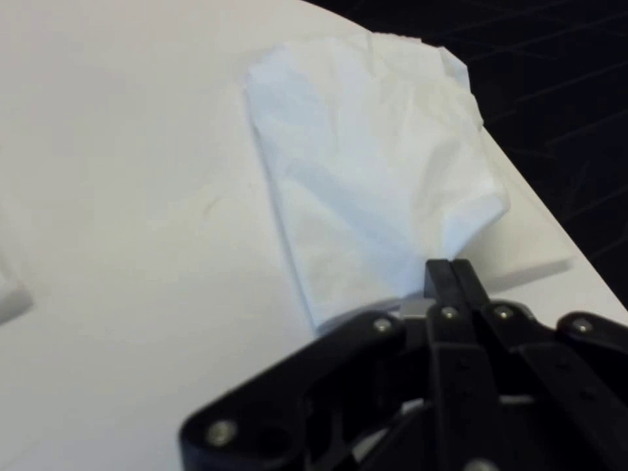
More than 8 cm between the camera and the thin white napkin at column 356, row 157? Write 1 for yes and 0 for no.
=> 1
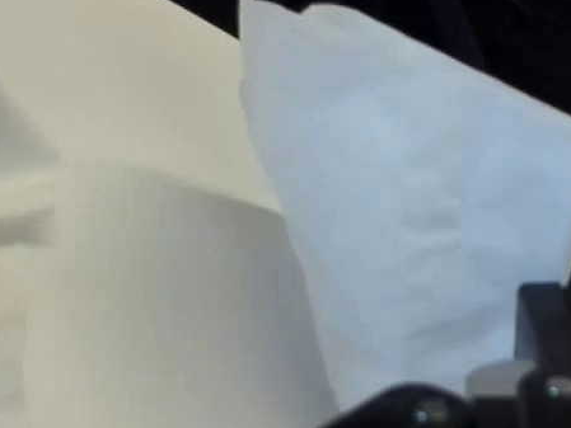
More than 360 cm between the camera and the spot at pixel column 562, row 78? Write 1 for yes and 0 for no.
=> 0
